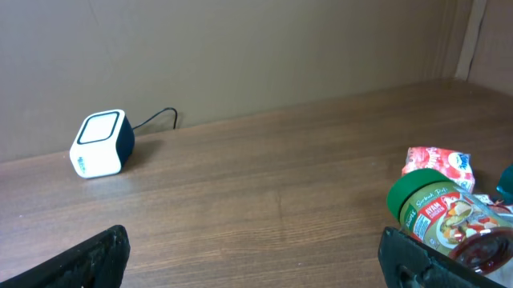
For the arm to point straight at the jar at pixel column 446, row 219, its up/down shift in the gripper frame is 3 in down.
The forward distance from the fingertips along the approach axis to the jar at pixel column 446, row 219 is 4 in.
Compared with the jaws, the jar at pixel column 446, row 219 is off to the right.
